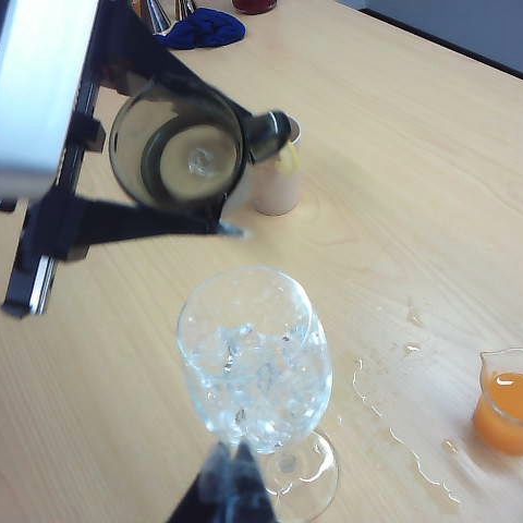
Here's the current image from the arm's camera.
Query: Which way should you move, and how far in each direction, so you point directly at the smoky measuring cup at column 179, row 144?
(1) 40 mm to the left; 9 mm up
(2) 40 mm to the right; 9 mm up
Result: (1) 40 mm to the left; 9 mm up
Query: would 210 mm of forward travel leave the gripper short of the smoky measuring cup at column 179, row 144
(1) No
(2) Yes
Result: (1) No
